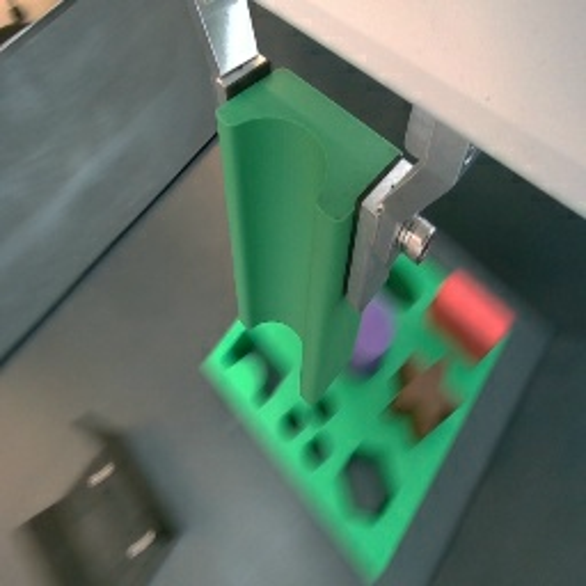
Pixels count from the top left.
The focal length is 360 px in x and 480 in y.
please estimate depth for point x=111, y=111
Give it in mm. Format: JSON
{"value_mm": 492}

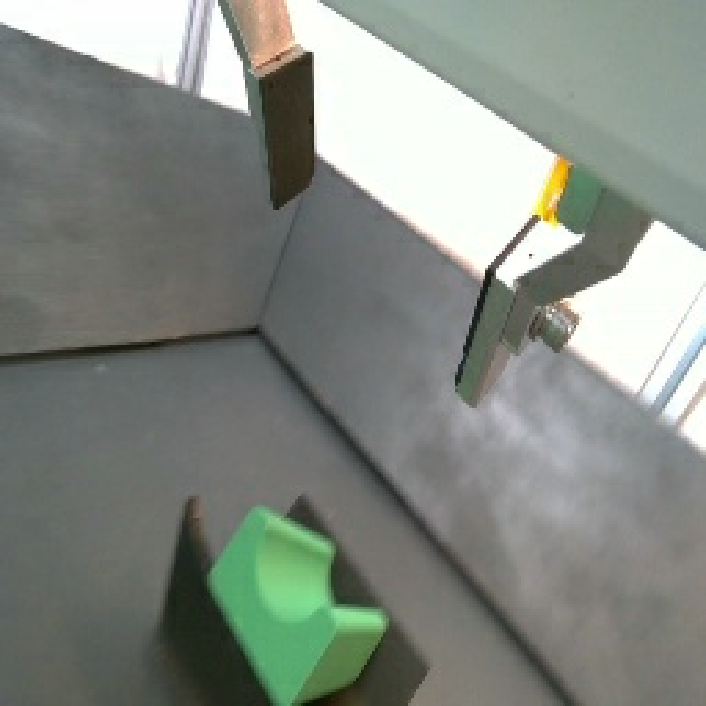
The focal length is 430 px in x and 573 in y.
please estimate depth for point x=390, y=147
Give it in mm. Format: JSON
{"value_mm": 633}

